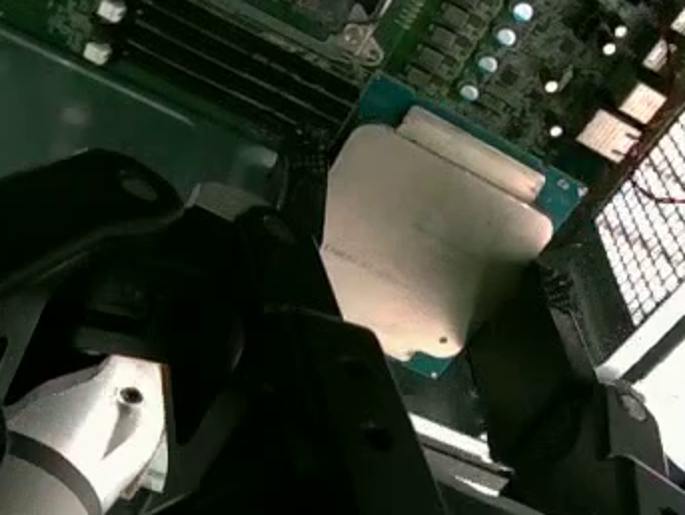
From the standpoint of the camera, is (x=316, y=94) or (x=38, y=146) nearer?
(x=38, y=146)

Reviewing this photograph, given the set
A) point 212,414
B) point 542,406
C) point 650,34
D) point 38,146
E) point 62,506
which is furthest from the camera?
point 62,506

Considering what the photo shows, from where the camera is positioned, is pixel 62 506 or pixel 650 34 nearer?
pixel 650 34

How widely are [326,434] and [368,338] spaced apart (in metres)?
0.019

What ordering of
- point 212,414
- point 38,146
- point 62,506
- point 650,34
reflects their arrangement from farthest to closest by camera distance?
point 62,506 > point 650,34 > point 38,146 > point 212,414

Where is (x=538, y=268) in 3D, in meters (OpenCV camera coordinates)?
(0.036, 0.002, 0.146)

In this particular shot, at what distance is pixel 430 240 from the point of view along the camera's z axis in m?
0.145

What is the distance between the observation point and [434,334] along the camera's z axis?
15.7 cm

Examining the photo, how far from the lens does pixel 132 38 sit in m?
0.350

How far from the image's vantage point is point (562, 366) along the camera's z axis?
128 mm

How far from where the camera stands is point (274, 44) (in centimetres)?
35.0

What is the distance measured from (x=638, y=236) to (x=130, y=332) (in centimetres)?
25.4

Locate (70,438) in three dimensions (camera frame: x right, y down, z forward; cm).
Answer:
(-14.2, 9.5, 41.1)

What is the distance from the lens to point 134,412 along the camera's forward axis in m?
0.466

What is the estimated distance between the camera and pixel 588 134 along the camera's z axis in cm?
33.6

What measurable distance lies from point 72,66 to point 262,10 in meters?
0.088

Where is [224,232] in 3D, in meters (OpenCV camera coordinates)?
(-0.017, -0.003, 0.113)

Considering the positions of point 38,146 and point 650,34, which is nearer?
point 38,146

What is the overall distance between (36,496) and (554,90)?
0.310 meters

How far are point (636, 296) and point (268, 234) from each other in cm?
22.4

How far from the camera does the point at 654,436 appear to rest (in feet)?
0.370

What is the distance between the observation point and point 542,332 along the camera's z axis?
137 millimetres

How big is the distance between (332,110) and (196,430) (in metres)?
0.281
